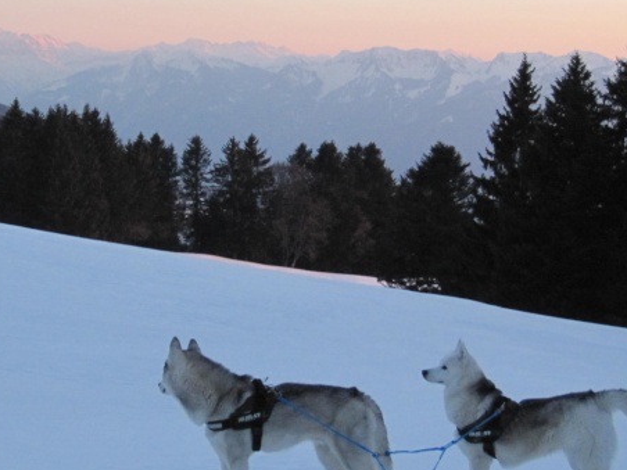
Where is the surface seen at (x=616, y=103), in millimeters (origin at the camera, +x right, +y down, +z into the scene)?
(15686, -6854, 46422)

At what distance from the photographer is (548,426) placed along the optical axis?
7.47 meters

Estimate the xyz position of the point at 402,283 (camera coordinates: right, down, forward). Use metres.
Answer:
(5.52, 3.02, 54.69)

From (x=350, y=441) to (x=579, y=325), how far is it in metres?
15.3

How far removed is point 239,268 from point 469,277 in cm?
2713

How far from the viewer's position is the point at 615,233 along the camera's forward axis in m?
41.8

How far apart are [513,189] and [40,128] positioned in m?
45.3

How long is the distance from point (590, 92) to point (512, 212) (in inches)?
303

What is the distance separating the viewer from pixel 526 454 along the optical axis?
747 centimetres

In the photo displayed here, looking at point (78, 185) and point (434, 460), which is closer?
point (434, 460)

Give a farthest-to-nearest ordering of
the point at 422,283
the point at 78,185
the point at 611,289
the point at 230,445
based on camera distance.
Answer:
the point at 78,185 > the point at 422,283 > the point at 611,289 > the point at 230,445

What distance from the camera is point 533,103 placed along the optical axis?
50221mm

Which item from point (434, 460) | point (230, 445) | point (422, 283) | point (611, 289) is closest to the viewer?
point (230, 445)

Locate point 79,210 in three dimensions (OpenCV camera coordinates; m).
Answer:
(-18.89, -2.02, 69.18)

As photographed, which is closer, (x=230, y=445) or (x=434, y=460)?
(x=230, y=445)

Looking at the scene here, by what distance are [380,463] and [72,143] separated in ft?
227

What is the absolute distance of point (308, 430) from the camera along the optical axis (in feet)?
23.2

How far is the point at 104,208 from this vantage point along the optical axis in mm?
71850

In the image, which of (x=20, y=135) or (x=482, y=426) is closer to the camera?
(x=482, y=426)

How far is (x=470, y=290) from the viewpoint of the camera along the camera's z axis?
46.9 m

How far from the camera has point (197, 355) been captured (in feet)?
24.2

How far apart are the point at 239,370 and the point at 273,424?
659 centimetres

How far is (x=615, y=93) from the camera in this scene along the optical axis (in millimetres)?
46541
